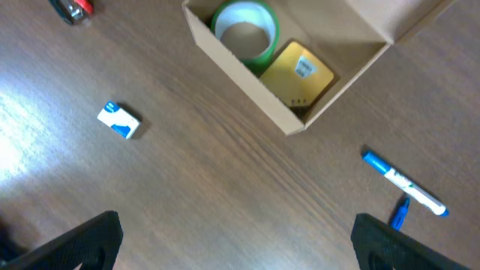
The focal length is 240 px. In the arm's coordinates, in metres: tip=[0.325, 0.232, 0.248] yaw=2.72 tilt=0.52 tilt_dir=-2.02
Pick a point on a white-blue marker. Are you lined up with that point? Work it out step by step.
White-blue marker: pixel (425, 199)
Where the gripper would land: (235, 175)
Offset right in the image ~ 0.267 m
Offset up in the image ~ -0.030 m
Image right, in the arm's axes = (cos(yaw), sin(yaw)) = (cos(2.72), sin(2.72)) = (-0.912, 0.409)
Image up, in the arm's axes = (-sin(yaw), cos(yaw)) = (-0.409, -0.912)
Move = offset right * image right + offset up * image up = 0.267 * (-0.912, 0.409) + (-0.030) * (-0.409, -0.912) = (-0.231, 0.137) m
Goal = tip + move = (0.325, 0.232) + (-0.231, 0.137) = (0.094, 0.369) m
Length of the move = sqrt((-0.231)**2 + 0.137**2) = 0.269 m
Lined up (within 0.02 m)? 0.269 >= 0.02, so no
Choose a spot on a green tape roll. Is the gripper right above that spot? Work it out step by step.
Green tape roll: pixel (238, 11)
Where the gripper would land: (235, 175)
Offset right in the image ~ 0.003 m
Offset up in the image ~ 0.221 m
Image right, in the arm's axes = (cos(yaw), sin(yaw)) = (cos(2.72), sin(2.72)) = (-0.912, 0.409)
Image up, in the arm's axes = (-sin(yaw), cos(yaw)) = (-0.409, -0.912)
Move = offset right * image right + offset up * image up = 0.003 * (-0.912, 0.409) + 0.221 * (-0.409, -0.912) = (-0.093, -0.200) m
Goal = tip + move = (0.325, 0.232) + (-0.093, -0.200) = (0.232, 0.032) m
Length of the move = sqrt((-0.093)**2 + (-0.200)**2) = 0.221 m
Lined up (within 0.02 m)? 0.221 >= 0.02, so no
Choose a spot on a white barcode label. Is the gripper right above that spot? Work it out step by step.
White barcode label: pixel (305, 68)
Where the gripper would land: (235, 175)
Offset right in the image ~ 0.099 m
Offset up in the image ~ 0.152 m
Image right, in the arm's axes = (cos(yaw), sin(yaw)) = (cos(2.72), sin(2.72)) = (-0.912, 0.409)
Image up, in the arm's axes = (-sin(yaw), cos(yaw)) = (-0.409, -0.912)
Move = offset right * image right + offset up * image up = 0.099 * (-0.912, 0.409) + 0.152 * (-0.409, -0.912) = (-0.152, -0.098) m
Goal = tip + move = (0.325, 0.232) + (-0.152, -0.098) = (0.173, 0.134) m
Length of the move = sqrt((-0.152)**2 + (-0.098)**2) = 0.181 m
Lined up (within 0.02 m)? 0.181 >= 0.02, so no
